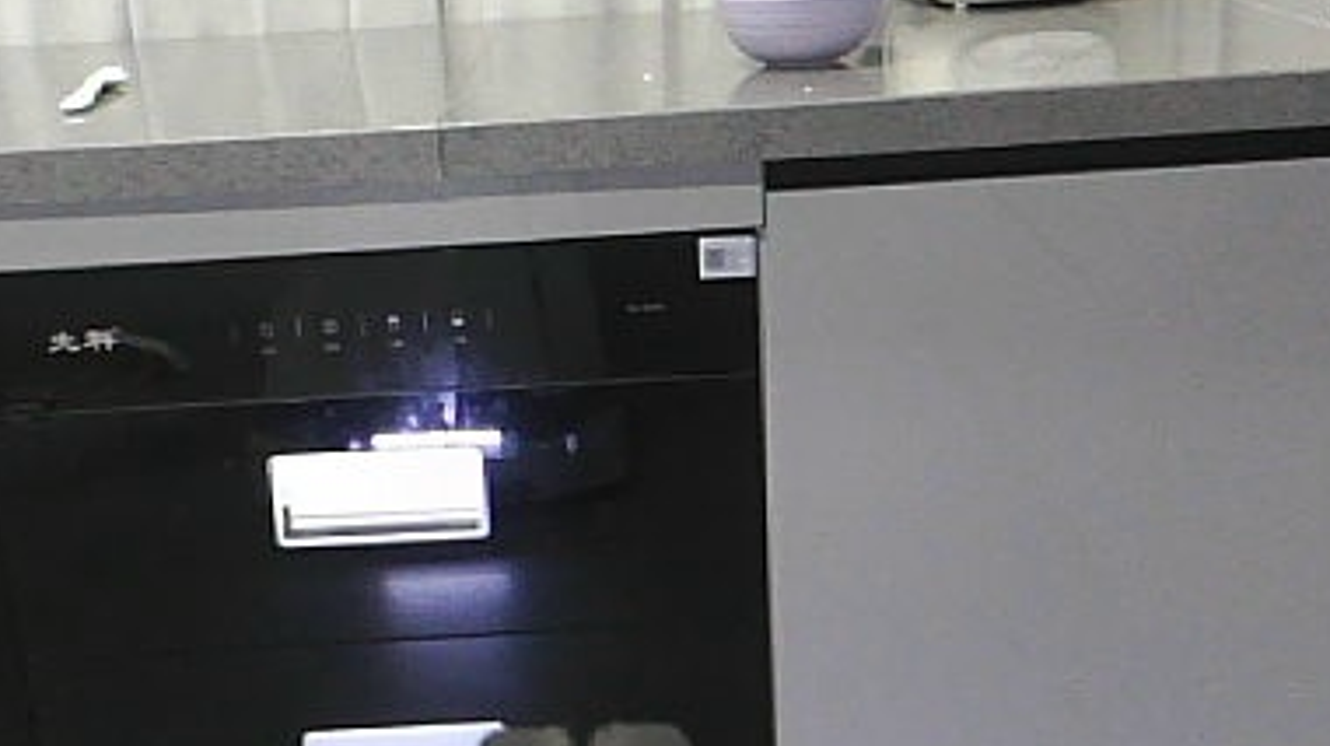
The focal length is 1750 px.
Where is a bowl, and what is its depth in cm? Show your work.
Location: (810, 19)
Opposite edges: (722, 21), (880, 21)
Size in pixels = 880 - 722 = 158 px
Actual size ~ 12.4 cm
Distance = focal length * actual size / size in pixels = 1750 * 12.4 / 158 = 137.3 cm
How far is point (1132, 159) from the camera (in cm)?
121.5
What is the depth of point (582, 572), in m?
1.332
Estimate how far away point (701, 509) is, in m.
1.320
